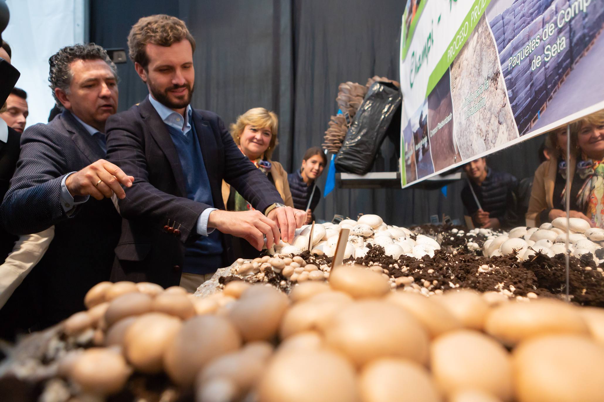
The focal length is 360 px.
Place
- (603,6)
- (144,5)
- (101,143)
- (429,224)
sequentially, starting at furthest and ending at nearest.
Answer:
(144,5), (429,224), (101,143), (603,6)

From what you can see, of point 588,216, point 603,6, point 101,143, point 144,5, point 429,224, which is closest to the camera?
point 603,6

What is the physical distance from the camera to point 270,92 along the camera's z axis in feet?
11.2

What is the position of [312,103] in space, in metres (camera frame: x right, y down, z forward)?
(0.09, -0.91, 3.33)

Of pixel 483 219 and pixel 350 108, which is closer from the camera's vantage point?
pixel 483 219

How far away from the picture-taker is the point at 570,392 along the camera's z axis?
23 cm

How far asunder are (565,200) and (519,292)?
0.90 ft

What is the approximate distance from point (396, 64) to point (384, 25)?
36 centimetres

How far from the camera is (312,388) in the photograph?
0.22 meters

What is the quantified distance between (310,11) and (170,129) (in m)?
2.60

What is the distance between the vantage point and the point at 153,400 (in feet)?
0.92

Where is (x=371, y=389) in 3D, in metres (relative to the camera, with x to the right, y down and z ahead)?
(0.04, 0.12, 0.22)

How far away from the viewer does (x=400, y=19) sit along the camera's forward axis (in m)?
3.16

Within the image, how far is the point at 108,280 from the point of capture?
1.13 m

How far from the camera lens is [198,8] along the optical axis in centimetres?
347

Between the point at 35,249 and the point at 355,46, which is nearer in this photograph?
the point at 35,249

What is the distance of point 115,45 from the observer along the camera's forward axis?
357 cm

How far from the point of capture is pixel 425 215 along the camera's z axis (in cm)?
293

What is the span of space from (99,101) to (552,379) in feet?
4.78

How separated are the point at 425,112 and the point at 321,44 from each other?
79.4 inches

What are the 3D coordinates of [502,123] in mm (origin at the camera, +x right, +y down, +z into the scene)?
(479, -187, 860)

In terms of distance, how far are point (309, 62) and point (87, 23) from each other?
2.20m

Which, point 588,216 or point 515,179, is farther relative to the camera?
point 515,179
